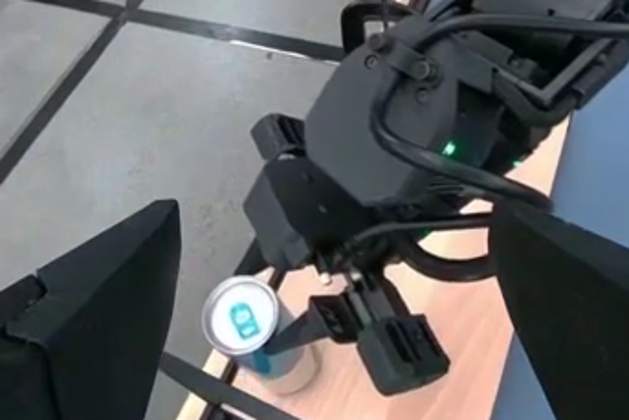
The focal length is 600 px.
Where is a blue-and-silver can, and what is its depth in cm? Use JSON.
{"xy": [244, 316], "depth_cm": 39.0}
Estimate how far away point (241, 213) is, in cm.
163.1
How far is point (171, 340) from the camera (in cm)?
144.6
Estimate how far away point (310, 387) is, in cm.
47.6
